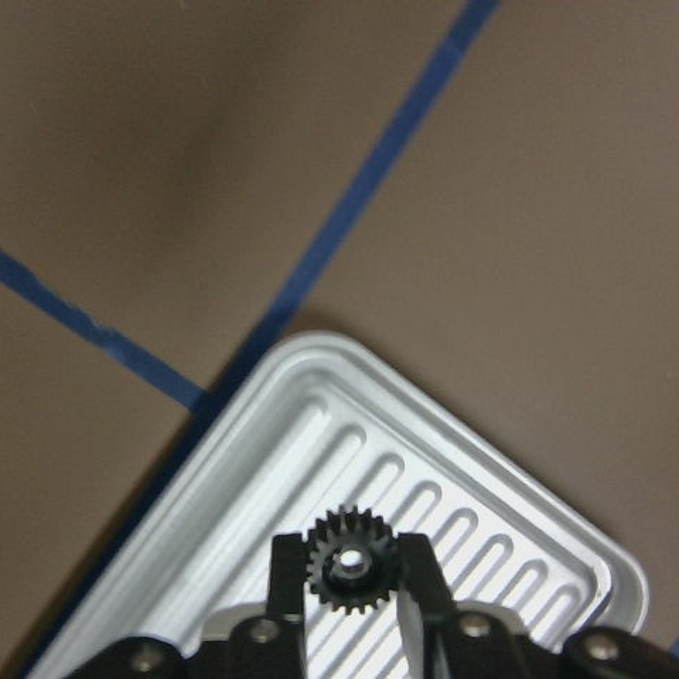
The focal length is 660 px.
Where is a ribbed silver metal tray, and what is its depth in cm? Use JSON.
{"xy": [324, 430], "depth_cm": 26.1}
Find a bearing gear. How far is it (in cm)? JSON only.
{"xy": [352, 558], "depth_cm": 14.8}
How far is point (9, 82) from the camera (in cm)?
23.4
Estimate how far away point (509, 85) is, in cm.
24.9
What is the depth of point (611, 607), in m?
0.283
